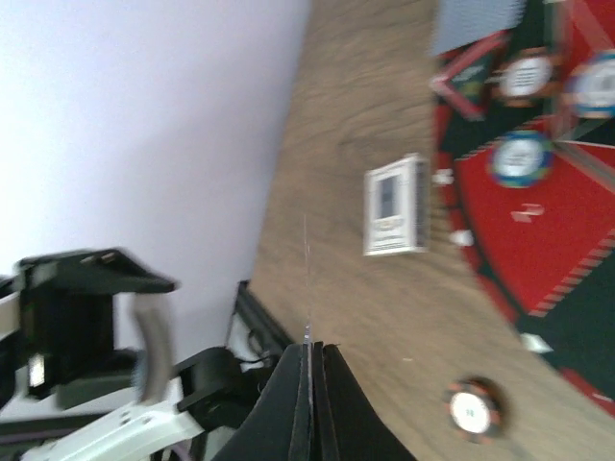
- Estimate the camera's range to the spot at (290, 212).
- By my estimate, the spot at (290, 212) is 59.9 cm from the camera.
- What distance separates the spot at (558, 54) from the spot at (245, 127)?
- The 3D distance between the spot at (558, 54) and the spot at (245, 127) comes to 53.7 cm.
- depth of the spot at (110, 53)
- In this image, the depth of the spot at (110, 53) is roughly 58.5 cm.
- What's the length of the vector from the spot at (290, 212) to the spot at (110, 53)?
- The spot at (110, 53) lies at a distance from the spot at (290, 212) of about 37.9 cm.
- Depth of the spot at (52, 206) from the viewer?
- The camera's distance to the spot at (52, 206) comes out to 60.0 cm.
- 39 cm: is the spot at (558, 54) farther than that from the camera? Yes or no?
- No
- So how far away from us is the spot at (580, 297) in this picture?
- Along the camera's viewing axis, the spot at (580, 297) is 22.5 cm out.
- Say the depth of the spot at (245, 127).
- From the viewpoint of this photo, the spot at (245, 127) is 70.4 cm away.
